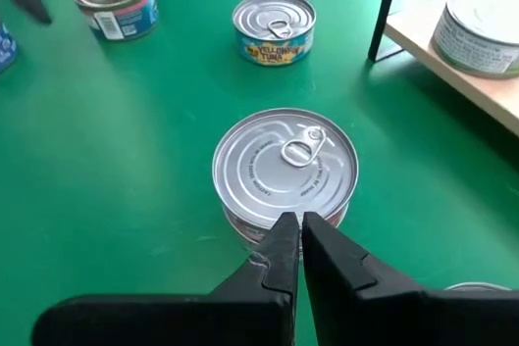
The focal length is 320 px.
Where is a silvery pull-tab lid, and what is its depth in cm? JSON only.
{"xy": [271, 20], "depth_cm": 32.9}
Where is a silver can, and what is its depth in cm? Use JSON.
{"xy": [286, 167], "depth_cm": 19.2}
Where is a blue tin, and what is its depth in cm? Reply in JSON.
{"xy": [123, 19], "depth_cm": 34.1}
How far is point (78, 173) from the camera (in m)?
0.26
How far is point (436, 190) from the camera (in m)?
0.25
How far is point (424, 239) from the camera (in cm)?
22.8
